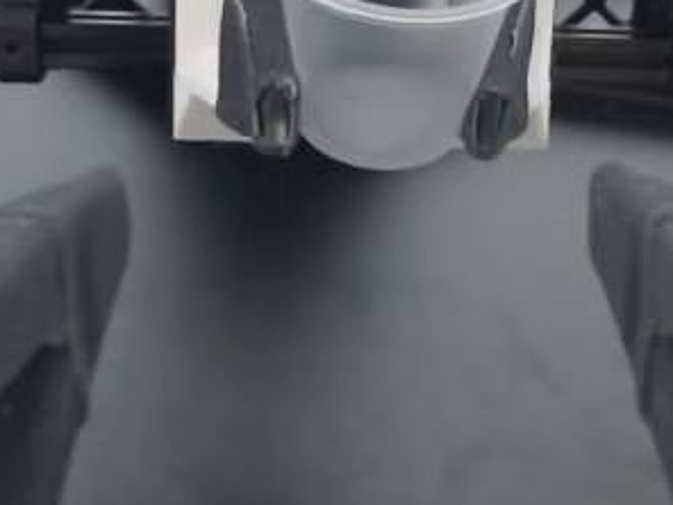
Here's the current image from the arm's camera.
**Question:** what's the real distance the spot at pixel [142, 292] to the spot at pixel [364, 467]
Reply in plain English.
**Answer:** I get 0.099 meters.

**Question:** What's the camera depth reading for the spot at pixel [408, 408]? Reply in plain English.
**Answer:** About 0.440 meters.

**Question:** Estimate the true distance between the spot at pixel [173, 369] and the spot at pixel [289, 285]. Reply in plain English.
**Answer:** The distance is about 0.059 meters.

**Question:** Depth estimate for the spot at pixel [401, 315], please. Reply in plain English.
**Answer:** Roughly 0.478 meters from the viewpoint.

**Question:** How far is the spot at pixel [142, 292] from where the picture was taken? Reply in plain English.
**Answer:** Somewhere near 0.468 meters.

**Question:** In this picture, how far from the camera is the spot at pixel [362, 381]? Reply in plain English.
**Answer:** Looks like 0.448 meters.

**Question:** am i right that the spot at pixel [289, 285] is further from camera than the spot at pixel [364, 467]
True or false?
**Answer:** true

